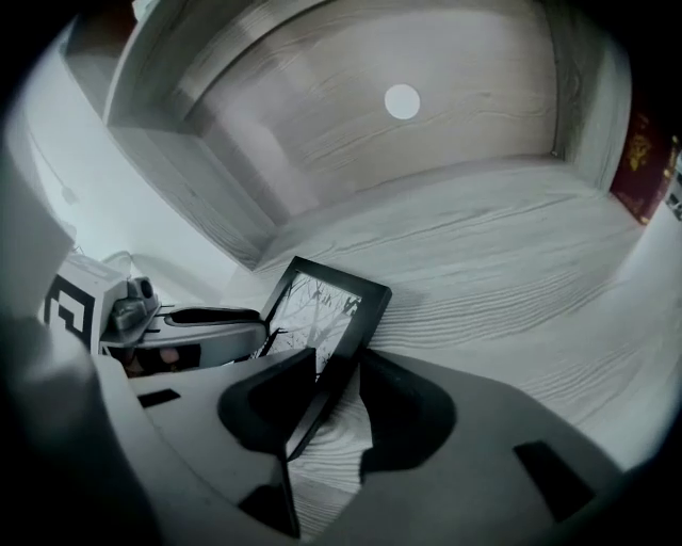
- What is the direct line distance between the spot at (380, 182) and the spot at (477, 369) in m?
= 0.281
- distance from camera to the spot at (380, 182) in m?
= 0.254
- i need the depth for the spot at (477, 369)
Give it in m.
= 0.076
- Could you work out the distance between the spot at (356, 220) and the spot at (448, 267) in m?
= 0.138
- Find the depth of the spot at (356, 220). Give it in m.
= 0.223
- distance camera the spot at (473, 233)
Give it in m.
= 0.132
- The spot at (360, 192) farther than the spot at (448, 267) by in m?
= 0.139
